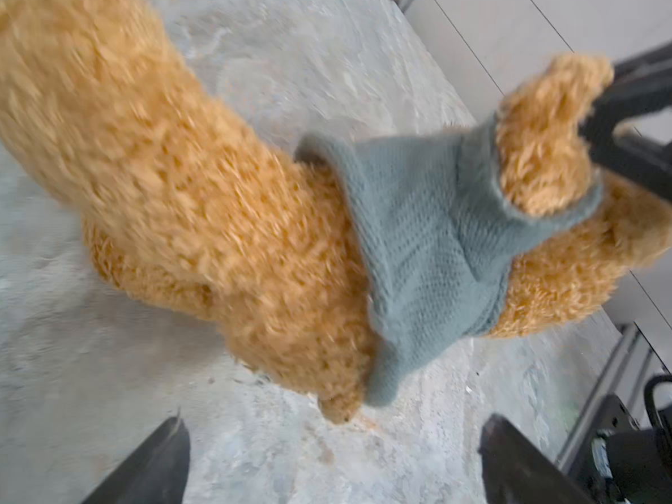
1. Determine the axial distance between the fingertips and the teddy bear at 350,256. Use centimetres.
Approximately 5.9cm.
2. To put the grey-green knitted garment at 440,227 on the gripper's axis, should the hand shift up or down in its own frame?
Shift up.
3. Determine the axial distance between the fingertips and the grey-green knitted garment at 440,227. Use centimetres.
Approximately 5.9cm.
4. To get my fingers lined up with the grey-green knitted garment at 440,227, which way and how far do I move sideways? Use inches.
Close to 1.6in to the right.
